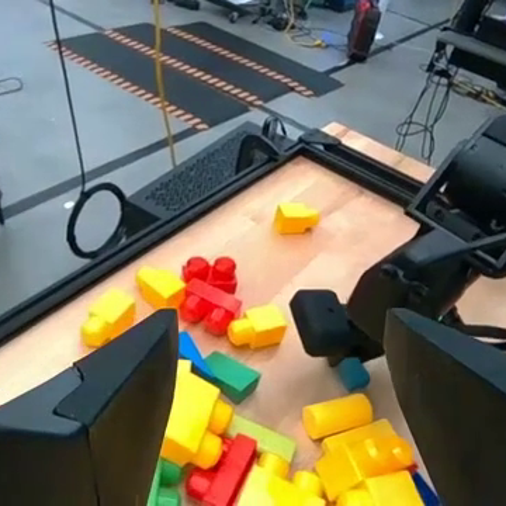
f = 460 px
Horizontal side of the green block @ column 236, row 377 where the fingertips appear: right
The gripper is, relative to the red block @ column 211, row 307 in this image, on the right.
